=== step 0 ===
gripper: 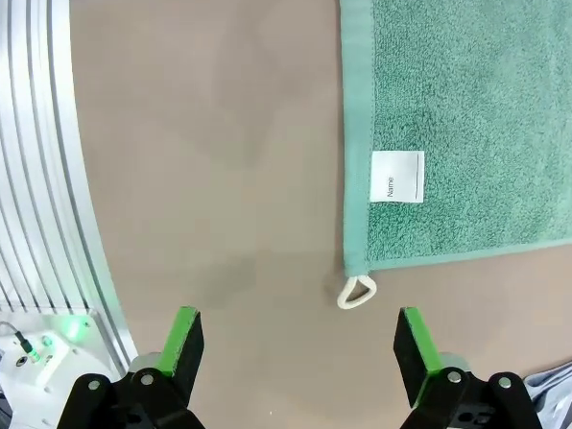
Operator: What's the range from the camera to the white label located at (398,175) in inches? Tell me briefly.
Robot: Roughly 8.1 inches from the viewpoint.
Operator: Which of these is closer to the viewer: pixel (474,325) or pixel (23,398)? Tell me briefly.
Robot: Pixel (474,325), by the look of it.
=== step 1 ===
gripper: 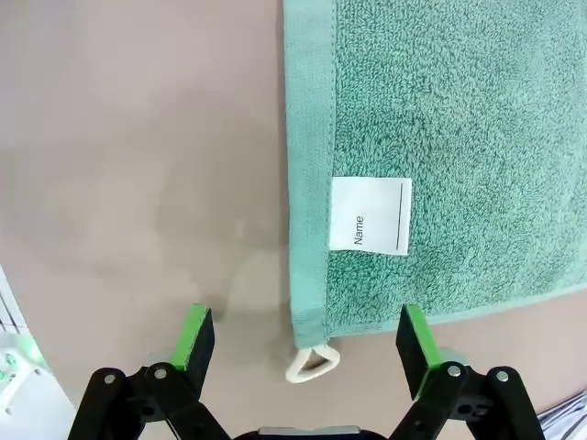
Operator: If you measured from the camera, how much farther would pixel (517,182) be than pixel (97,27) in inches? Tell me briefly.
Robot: 1.7 inches more distance.
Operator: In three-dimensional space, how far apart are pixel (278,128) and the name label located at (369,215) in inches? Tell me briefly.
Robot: Close to 2.0 inches.
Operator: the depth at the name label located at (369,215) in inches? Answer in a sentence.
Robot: The name label located at (369,215) sits about 5.3 inches away.
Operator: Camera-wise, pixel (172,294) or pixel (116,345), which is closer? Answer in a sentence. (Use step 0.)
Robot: The nearer one is pixel (172,294).
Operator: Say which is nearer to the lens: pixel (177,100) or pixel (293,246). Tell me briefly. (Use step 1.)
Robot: Going with pixel (177,100).
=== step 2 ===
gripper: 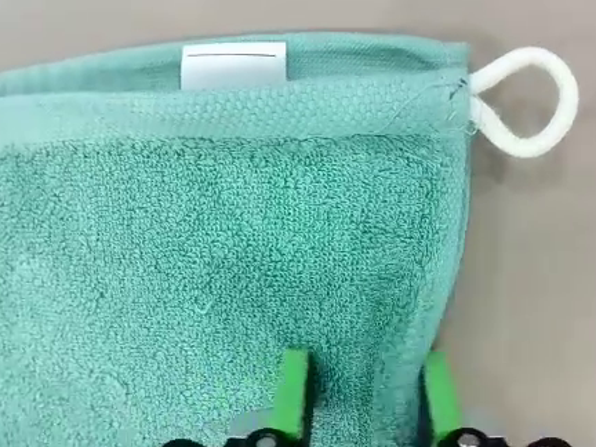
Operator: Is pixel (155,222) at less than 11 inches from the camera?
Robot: yes
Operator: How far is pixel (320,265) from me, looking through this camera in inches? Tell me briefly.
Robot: Looks like 5.4 inches.
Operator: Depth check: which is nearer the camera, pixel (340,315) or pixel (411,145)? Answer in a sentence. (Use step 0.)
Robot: Pixel (411,145) is nearer the lens.
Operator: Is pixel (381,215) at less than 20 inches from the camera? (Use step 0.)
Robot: yes
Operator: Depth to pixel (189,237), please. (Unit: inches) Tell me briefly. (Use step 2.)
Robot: Around 5.6 inches.
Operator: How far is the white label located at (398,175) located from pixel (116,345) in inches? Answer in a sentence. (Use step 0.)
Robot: That's roughly 16.4 inches.
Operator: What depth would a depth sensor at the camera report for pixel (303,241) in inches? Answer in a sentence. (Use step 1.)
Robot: It's about 5.4 inches away.
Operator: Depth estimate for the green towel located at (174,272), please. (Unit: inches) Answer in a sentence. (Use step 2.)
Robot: It's 5.7 inches away.
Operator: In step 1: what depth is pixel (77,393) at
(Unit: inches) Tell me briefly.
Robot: Somewhere near 6.7 inches.
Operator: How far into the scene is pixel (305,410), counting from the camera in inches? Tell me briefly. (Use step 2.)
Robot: About 4.6 inches from the camera.
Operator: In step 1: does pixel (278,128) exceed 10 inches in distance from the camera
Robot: no
